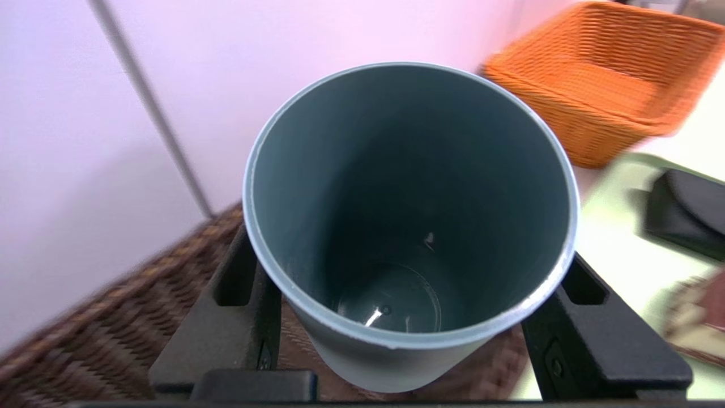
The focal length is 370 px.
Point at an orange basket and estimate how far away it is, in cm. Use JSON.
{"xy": [610, 69], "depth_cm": 55.5}
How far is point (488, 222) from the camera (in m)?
0.11
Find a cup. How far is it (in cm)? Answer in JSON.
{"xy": [411, 199], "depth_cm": 13.6}
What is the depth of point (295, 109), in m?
0.09
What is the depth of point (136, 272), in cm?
21.7
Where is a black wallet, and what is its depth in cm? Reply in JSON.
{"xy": [686, 199], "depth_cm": 33.0}
